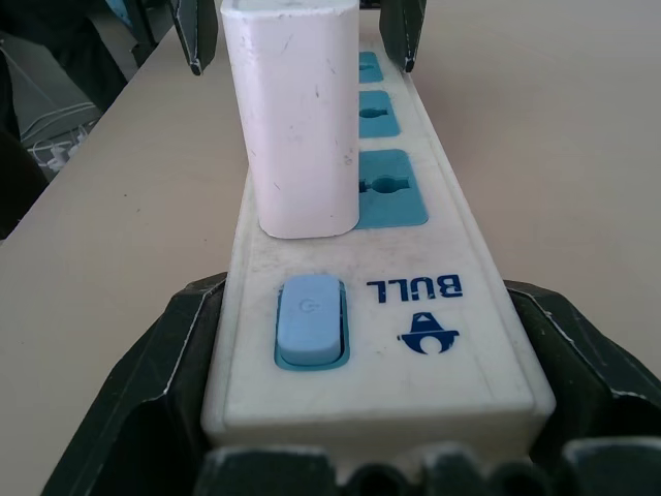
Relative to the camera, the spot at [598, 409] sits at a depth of 5.8 centimeters.
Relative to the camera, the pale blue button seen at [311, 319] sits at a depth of 6.9 centimeters.
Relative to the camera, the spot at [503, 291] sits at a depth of 7.7 centimeters.
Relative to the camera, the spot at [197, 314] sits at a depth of 7.4 centimeters.
